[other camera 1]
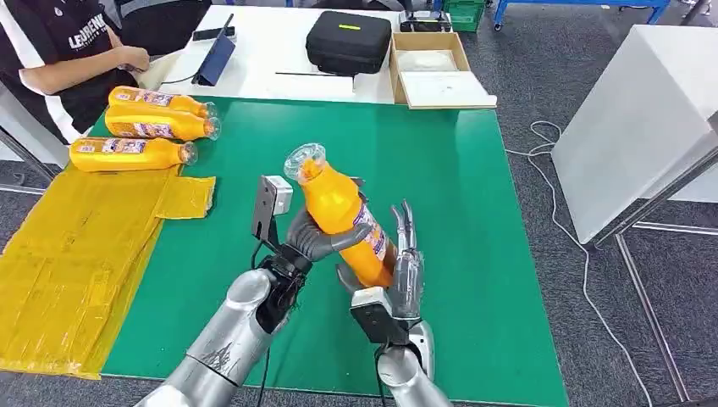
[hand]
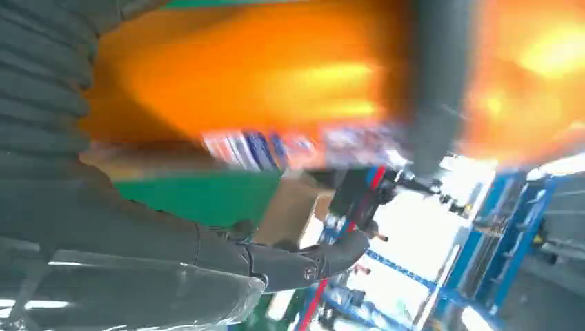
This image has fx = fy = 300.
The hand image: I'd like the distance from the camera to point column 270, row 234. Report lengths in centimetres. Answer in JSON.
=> {"value_cm": 79.2}
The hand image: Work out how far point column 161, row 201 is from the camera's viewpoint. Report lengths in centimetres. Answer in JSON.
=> {"value_cm": 41.9}
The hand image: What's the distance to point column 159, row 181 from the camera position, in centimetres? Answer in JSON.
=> {"value_cm": 40.2}
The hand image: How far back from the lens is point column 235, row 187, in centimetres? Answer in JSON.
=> {"value_cm": 60.3}
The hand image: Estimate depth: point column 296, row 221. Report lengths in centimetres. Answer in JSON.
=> {"value_cm": 76.7}
